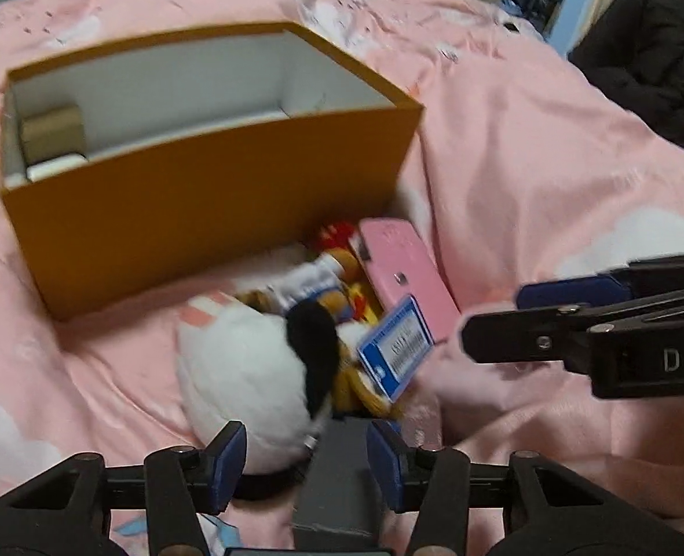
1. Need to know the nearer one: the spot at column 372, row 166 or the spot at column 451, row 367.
spot at column 451, row 367
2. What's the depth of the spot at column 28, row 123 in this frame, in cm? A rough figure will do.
30
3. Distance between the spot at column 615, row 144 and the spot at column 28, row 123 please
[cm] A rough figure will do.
54
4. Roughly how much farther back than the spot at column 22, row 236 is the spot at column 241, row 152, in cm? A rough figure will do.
6
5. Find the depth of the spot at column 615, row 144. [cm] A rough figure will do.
34
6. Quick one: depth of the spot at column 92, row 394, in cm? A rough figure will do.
22
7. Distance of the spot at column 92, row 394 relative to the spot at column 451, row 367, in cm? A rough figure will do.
23
